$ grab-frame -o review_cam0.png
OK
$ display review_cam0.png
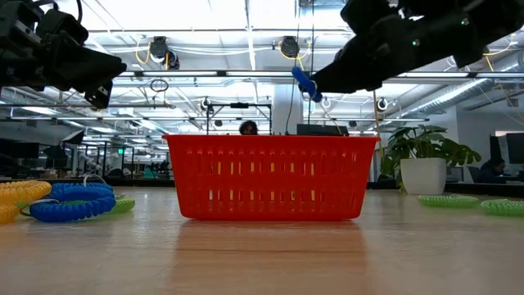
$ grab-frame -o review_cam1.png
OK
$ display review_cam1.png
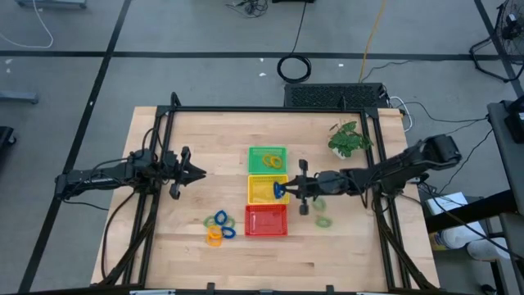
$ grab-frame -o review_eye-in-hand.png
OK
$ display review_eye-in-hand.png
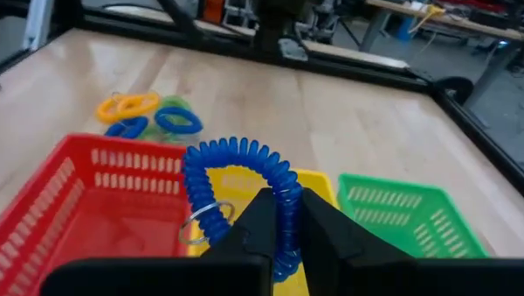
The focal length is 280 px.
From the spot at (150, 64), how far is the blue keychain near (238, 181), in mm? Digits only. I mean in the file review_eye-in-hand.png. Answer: 308
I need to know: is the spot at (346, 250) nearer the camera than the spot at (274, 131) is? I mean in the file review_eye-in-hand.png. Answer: Yes
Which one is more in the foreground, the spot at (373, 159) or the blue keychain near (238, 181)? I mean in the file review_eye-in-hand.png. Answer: blue keychain near (238, 181)
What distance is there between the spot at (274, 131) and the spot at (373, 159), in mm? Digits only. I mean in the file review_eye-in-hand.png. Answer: 138
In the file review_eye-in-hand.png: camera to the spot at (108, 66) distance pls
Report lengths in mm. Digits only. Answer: 422
